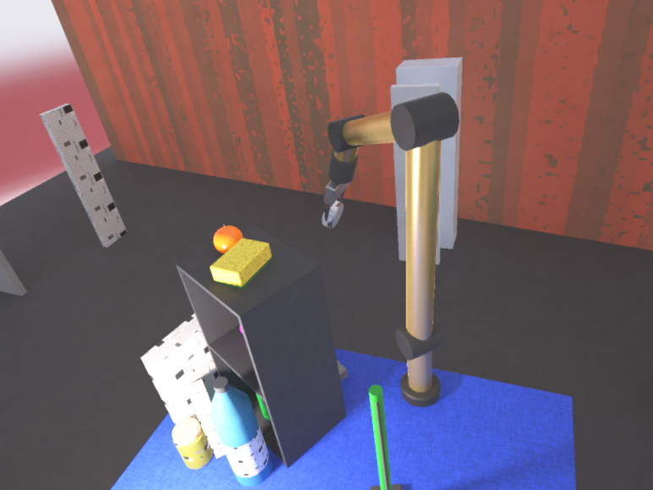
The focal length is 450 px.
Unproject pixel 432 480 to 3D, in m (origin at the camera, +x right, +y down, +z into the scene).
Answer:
(0.235, 0.522, 1.007)

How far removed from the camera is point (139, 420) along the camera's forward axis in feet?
7.500

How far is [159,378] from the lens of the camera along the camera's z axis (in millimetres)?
1036

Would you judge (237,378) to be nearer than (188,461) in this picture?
No

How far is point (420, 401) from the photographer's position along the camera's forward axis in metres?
1.149

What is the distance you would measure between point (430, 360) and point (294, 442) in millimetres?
378

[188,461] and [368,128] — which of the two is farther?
[188,461]

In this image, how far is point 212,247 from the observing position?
101.4cm

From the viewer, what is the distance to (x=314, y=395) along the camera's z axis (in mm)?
1045

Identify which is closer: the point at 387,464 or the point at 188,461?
the point at 387,464

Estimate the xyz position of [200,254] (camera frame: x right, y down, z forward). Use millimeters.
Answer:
(-276, 21, 997)

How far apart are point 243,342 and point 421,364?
1.426 feet

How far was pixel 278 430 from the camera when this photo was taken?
998 millimetres

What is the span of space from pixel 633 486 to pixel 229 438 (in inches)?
65.47

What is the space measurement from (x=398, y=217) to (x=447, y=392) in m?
1.832

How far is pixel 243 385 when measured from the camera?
4.046ft

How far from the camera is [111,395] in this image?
244.5cm
